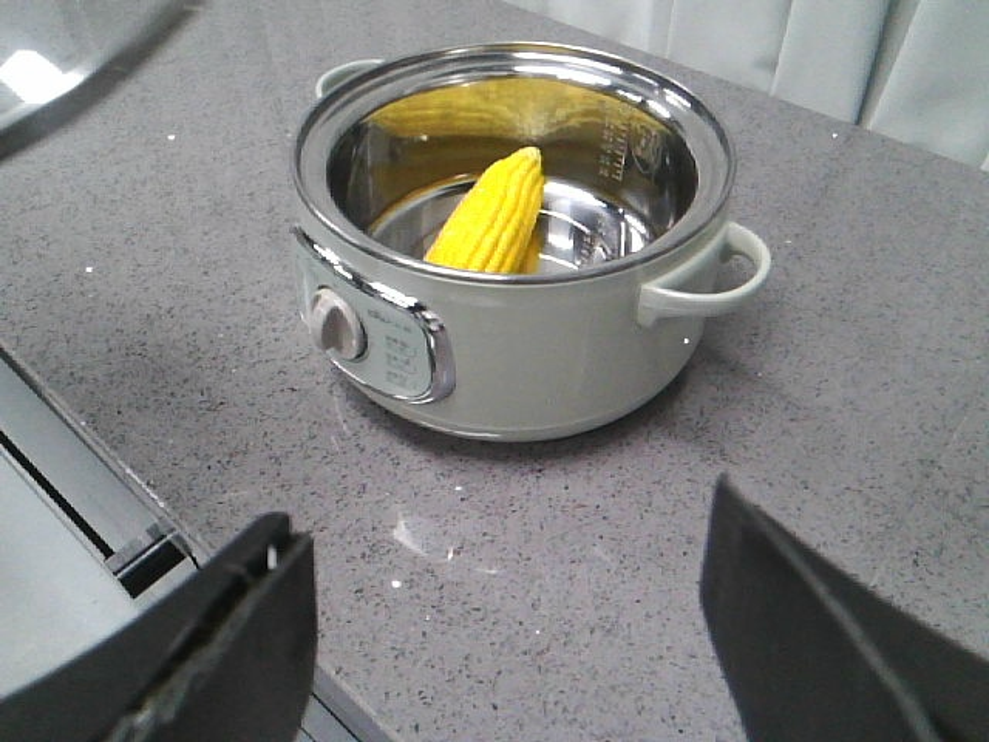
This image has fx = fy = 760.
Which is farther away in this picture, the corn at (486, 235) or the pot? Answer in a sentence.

From the camera's viewpoint, the farther of the corn at (486, 235) and the pot is the corn.

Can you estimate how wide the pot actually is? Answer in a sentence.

The width of the pot is 9 in.

